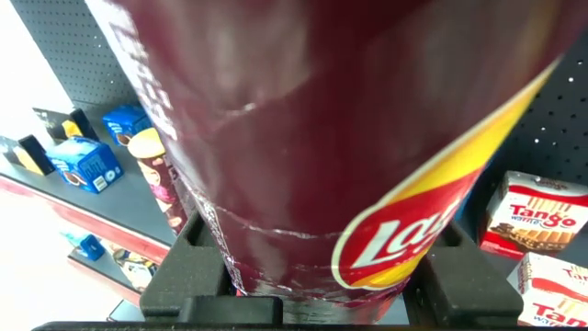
Work out whether the spot at (285, 167) or the spot at (564, 303) is the more distant one.
The spot at (564, 303).
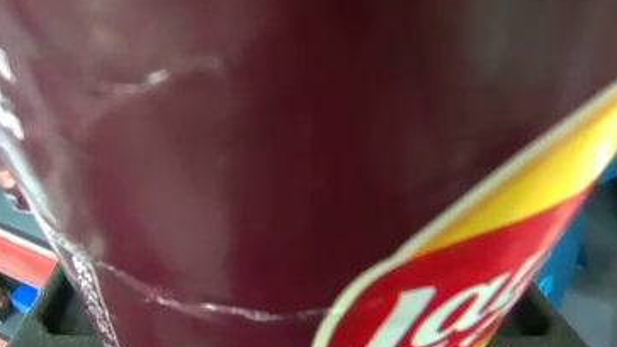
Work out whether the spot at (164, 317) or the spot at (228, 46) is the more distant one.
The spot at (164, 317).
